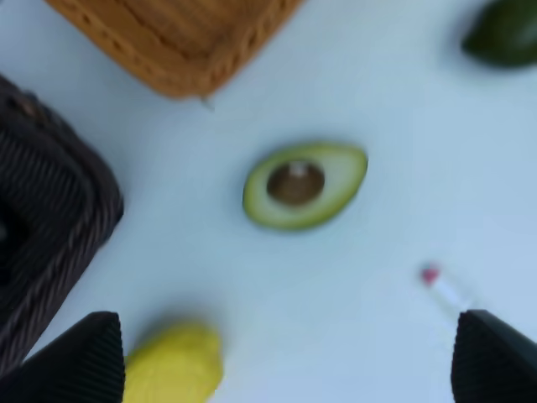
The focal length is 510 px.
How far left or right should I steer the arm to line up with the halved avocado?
Right by 19 mm.
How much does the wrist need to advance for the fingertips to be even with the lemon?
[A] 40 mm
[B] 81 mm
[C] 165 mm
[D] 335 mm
[C]
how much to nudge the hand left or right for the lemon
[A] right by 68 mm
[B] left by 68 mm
[B]
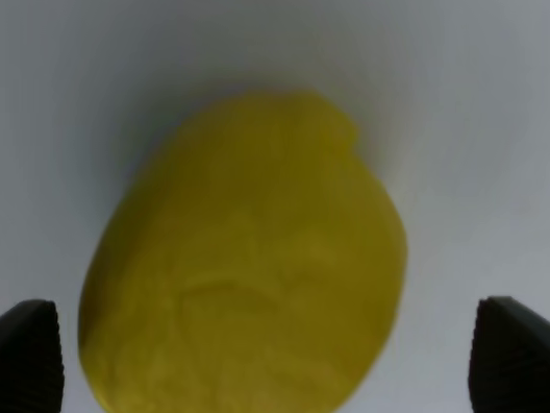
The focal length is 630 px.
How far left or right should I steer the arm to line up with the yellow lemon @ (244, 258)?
Left by 4 mm.
